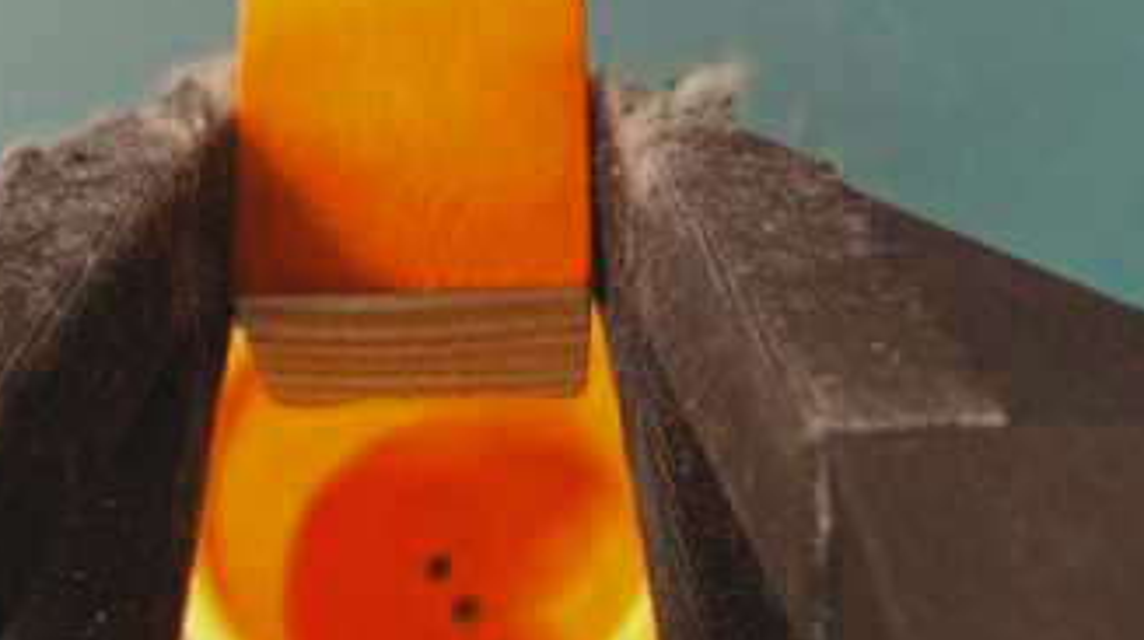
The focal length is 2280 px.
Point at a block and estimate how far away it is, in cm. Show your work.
Location: (407, 96)
Edge pixels: (240, 185), (587, 176)
Span in the image = √((587 − 240)² + (185 − 176)²) = 347 px
Actual span ≈ 2.4 cm
Distance from the camera = focal length × actual span ÷ span in the image = 2280 × 2.4 ÷ 347 = 15.8 cm
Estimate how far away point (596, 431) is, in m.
0.300
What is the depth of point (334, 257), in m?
0.157
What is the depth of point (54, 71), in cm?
33.7
